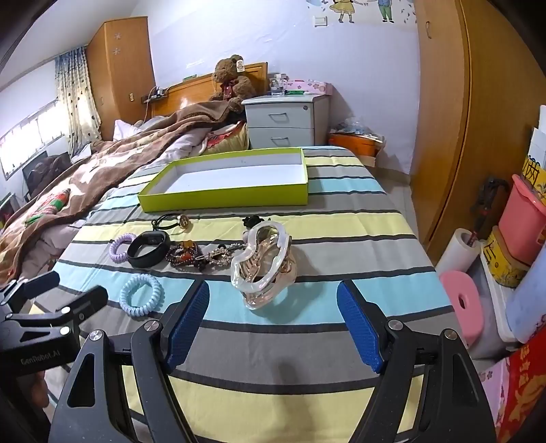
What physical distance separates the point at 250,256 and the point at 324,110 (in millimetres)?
1221

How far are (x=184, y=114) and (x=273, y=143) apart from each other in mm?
623

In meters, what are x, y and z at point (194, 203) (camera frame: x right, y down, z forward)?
(-0.114, -0.038, 0.295)

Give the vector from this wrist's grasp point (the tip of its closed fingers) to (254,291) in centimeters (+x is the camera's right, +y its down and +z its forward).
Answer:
(-1.4, 0.9, 2.1)

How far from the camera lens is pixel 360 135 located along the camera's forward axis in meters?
1.141

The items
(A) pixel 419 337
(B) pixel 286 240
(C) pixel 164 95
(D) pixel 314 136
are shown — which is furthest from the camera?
(C) pixel 164 95

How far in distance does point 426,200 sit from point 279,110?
84.8 centimetres

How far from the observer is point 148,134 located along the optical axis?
1152 millimetres

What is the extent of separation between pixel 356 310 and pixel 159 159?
842 millimetres

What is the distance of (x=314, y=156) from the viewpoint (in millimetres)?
425

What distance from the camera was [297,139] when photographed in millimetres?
1031

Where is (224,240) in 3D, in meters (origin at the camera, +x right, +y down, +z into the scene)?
(-0.056, 0.013, 0.245)

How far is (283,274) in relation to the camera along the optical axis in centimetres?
17.1

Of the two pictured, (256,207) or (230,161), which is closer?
(256,207)

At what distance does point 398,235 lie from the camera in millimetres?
222

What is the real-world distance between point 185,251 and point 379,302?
0.211 metres

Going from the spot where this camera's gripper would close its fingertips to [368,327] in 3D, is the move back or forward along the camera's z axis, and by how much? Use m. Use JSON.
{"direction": "back", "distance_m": 0.058}

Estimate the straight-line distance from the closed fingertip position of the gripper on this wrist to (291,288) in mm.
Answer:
62

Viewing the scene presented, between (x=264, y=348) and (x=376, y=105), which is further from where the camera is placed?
(x=376, y=105)

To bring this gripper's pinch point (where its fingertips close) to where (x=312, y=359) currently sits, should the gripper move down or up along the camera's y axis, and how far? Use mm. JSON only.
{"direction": "down", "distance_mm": 60}

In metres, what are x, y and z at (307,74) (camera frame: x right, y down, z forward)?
(0.246, -1.069, 1.141)

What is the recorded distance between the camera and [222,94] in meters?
1.158

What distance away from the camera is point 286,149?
381mm

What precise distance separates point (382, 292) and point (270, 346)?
0.111 metres

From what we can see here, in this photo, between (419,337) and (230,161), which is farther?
(230,161)

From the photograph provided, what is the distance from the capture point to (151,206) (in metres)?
0.304

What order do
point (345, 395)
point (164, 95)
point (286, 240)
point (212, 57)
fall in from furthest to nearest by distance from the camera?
point (164, 95), point (212, 57), point (286, 240), point (345, 395)
